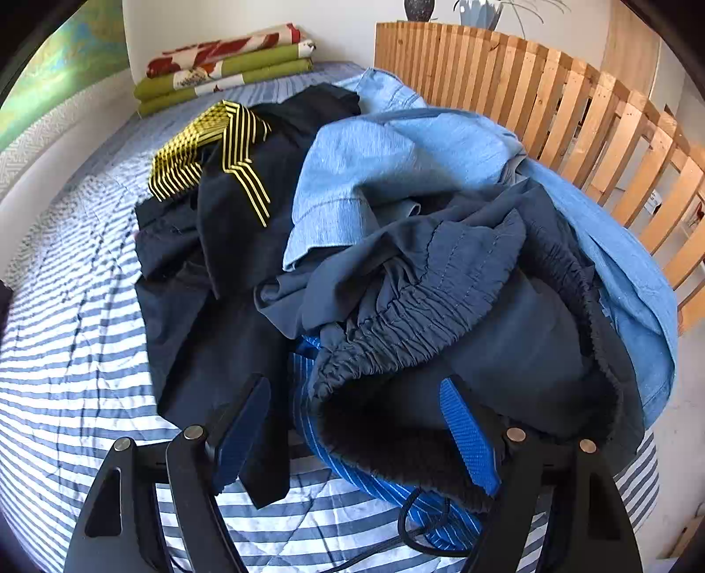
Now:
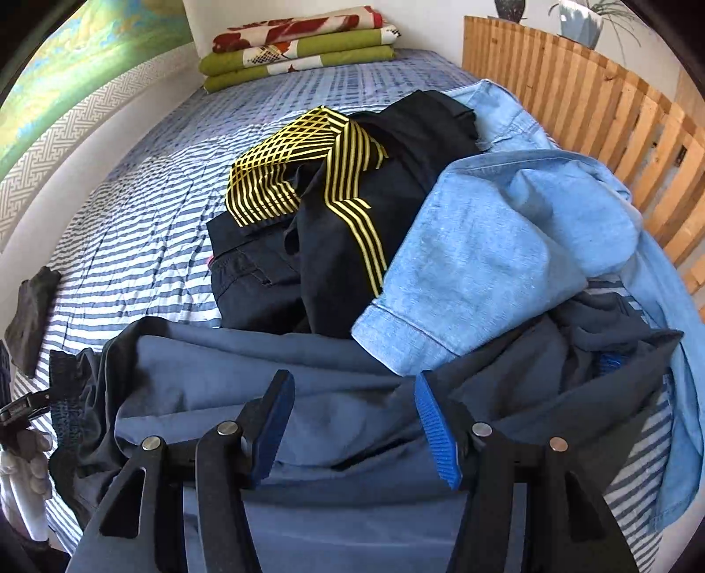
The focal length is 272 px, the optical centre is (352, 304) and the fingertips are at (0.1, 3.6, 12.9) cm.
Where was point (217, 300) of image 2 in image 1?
[138, 256]
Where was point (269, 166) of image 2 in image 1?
[183, 152]
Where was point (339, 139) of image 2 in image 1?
[232, 120]
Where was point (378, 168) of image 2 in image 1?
[264, 140]
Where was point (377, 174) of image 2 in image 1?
[265, 145]
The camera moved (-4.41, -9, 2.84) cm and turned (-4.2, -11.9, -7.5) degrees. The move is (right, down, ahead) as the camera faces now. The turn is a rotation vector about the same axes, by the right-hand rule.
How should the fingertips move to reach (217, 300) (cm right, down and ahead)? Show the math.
Same point in image 1: (138, 256)
Lens distortion: too large to triangulate
Depth by eye: about 22.2 cm
Right of the camera: about -12.2 cm
Down from the camera: about -0.4 cm
Offset = (right, down, depth) - fingertips = (-12.2, -0.4, 22.2) - (0.1, 3.6, 12.9) = (-12.3, -4.0, 9.3) cm
Between the fingers? no
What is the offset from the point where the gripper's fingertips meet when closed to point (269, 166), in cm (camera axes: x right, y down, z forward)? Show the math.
Same point in image 1: (183, 152)
Lens distortion: too large to triangulate
Depth by eye: about 22.8 cm
Right of the camera: about -8.0 cm
Down from the camera: about -13.3 cm
Offset = (right, down, depth) - fingertips = (-8.0, -13.3, 22.8) - (0.1, 3.6, 12.9) = (-8.1, -16.9, 9.9) cm
Between the fingers? no
